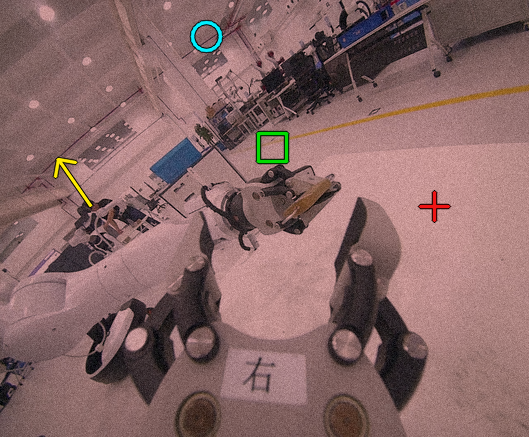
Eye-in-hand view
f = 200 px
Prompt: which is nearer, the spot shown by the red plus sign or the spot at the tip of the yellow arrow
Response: the spot shown by the red plus sign

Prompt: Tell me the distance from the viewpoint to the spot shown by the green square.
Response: around 423 cm

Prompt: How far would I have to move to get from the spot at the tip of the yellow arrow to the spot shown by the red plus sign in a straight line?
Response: around 814 cm

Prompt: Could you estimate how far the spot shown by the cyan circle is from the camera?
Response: around 585 cm

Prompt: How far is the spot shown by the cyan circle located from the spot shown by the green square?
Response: around 479 cm

